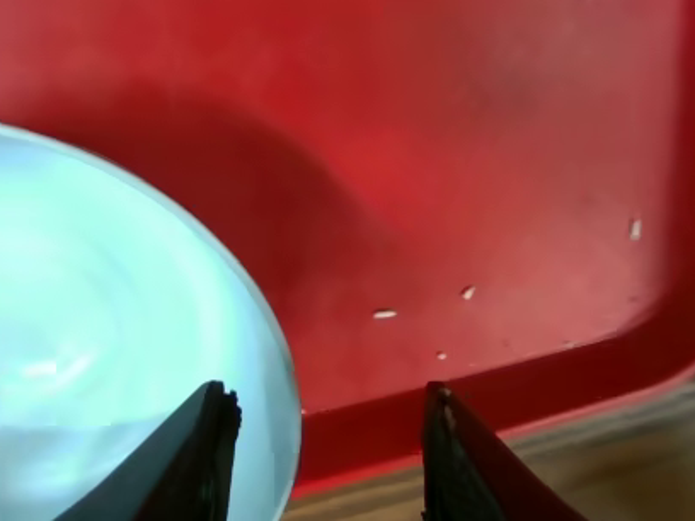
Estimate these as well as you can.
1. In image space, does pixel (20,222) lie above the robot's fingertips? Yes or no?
Yes.
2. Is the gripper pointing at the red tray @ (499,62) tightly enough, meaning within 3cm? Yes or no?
No.
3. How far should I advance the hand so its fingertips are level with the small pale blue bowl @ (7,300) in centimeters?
About 4cm.
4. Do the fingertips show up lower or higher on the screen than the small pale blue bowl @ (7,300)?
Lower.
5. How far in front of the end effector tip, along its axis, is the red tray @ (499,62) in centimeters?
About 7cm.
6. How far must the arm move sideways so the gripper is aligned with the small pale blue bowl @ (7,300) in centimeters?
Left by 7cm.
